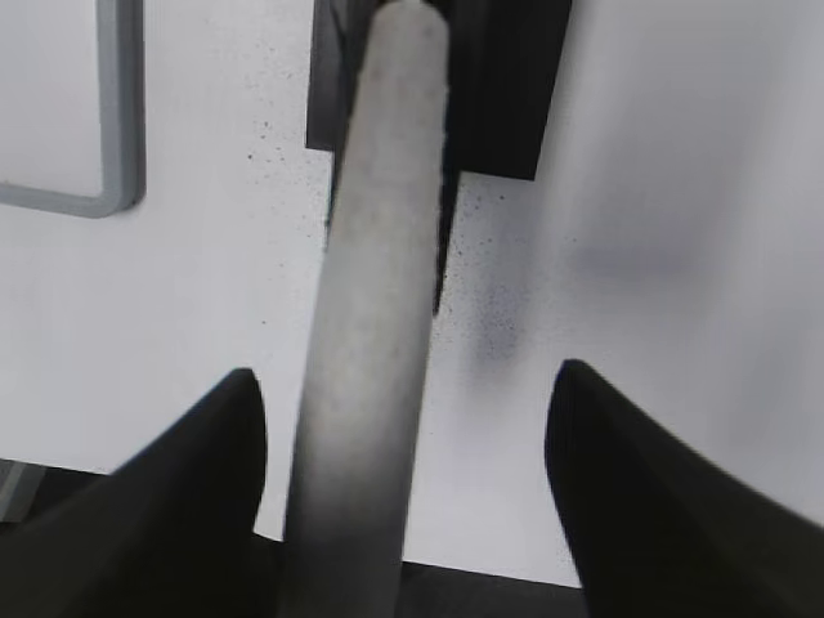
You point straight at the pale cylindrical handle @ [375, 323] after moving 0.5 centimetres to the left and 3.6 centimetres up.
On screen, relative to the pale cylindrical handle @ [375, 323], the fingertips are lower.
